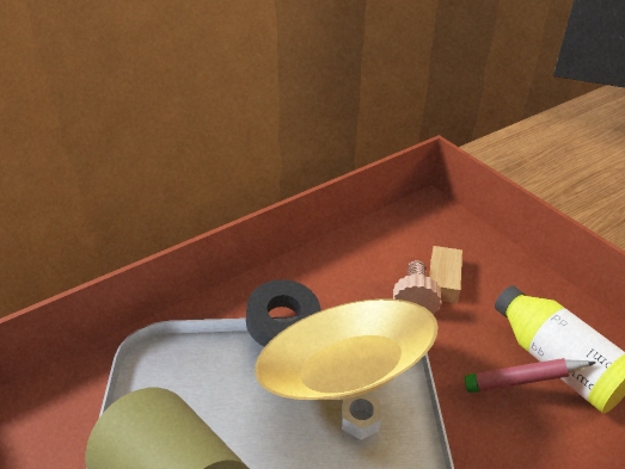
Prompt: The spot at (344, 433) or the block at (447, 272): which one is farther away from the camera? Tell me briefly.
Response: The block at (447, 272) is further away.

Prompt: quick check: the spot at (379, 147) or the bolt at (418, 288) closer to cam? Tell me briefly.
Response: I'd say the bolt at (418, 288).

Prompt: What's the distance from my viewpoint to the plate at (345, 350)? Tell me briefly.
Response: Depth: 54.9 cm.

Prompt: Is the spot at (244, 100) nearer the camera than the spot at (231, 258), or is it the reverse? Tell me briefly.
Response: It's the spot at (231, 258).

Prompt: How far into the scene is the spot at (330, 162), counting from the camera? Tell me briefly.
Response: The camera is 124.9 cm from the spot at (330, 162).

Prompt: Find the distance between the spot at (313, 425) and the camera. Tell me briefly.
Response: Maybe 54.5 cm.

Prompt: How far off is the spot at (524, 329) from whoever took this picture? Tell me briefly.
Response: Its depth is about 58.2 cm.

